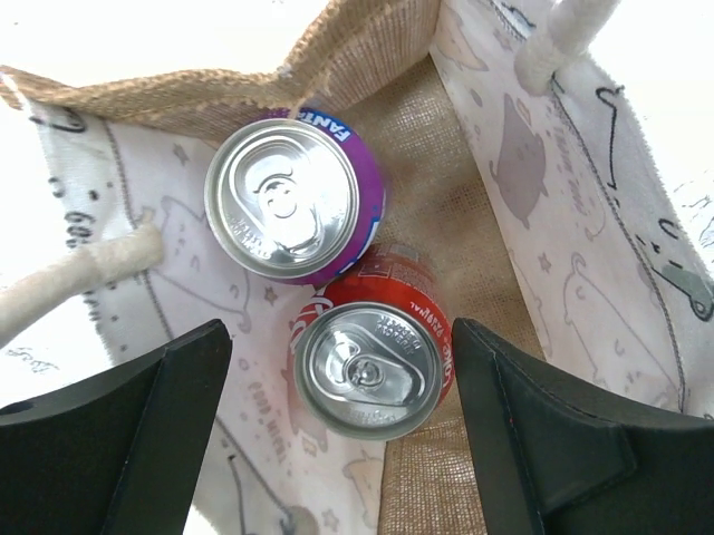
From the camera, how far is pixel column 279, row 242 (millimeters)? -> ~150 mm
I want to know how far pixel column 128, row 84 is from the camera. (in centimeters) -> ~10.2 cm
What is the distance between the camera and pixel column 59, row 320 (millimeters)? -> ~300 mm
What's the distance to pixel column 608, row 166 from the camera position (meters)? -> ~0.122 m
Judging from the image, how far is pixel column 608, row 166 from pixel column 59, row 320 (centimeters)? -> ~33.6 cm
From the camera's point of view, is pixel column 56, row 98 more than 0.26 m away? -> No
